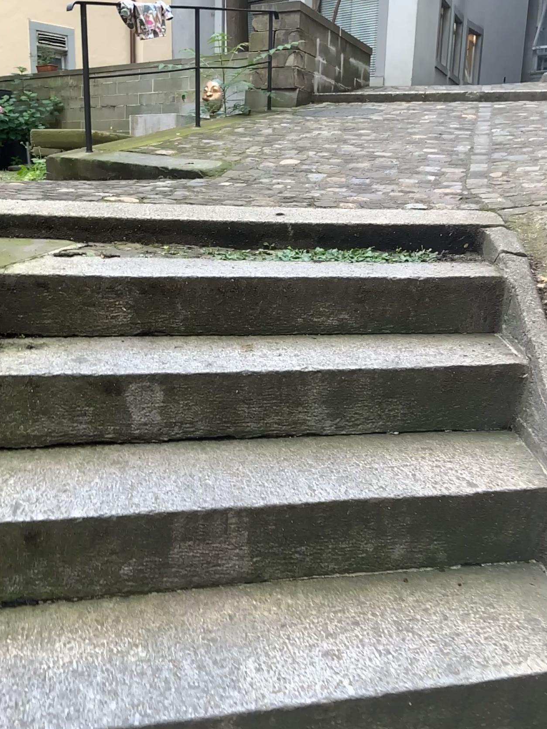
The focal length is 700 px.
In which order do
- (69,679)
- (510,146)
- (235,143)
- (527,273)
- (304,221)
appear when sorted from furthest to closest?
(235,143), (510,146), (304,221), (527,273), (69,679)

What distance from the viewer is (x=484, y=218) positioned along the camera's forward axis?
2.67m

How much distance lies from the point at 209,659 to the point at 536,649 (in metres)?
0.58

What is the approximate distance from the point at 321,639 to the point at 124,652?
0.34 m

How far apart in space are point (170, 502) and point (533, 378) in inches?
37.7

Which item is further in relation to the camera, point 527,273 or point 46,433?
point 527,273

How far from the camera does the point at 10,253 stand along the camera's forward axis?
2138 mm

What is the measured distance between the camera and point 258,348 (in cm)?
179

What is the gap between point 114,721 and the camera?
105cm

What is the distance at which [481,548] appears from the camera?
1.51m

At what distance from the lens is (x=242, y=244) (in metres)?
2.42

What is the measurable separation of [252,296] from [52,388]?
62cm

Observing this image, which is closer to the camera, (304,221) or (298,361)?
(298,361)

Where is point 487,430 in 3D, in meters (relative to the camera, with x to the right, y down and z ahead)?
(0.54, 0.17, 1.77)

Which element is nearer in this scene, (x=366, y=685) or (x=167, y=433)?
(x=366, y=685)

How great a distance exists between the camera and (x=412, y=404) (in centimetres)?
176

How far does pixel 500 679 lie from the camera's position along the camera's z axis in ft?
3.91

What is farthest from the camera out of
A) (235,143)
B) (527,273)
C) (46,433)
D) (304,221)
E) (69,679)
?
(235,143)

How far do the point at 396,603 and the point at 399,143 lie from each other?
3.46m

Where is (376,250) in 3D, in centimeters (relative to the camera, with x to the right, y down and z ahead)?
(34, -37, 230)

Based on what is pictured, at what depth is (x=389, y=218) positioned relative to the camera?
267 centimetres

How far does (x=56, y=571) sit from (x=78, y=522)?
0.37 ft

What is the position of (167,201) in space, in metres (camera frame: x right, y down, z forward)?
(-0.42, -0.64, 2.75)
